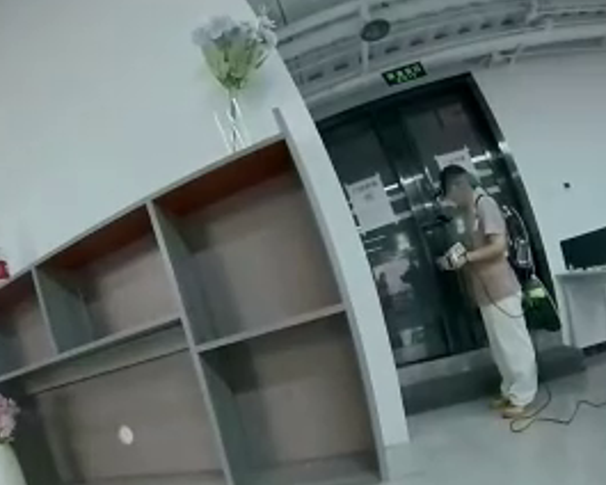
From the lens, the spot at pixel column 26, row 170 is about 77.6 centimeters away.
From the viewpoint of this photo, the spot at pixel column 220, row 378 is 57.8 centimeters away.
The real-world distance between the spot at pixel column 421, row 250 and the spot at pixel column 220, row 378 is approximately 295.0 centimeters.
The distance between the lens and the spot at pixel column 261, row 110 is 72.7 centimeters.
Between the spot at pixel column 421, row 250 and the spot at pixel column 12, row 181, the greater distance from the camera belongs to the spot at pixel column 421, row 250.
